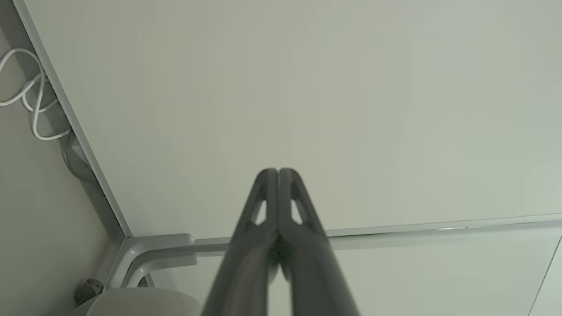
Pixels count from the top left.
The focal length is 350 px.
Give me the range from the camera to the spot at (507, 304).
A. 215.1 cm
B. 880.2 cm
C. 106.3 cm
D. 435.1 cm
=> C
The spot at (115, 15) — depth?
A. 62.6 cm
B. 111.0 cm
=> A
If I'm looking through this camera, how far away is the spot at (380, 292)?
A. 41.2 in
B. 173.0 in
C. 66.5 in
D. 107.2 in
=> A
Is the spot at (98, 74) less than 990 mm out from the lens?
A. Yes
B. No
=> A
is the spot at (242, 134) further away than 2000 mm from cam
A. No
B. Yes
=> A
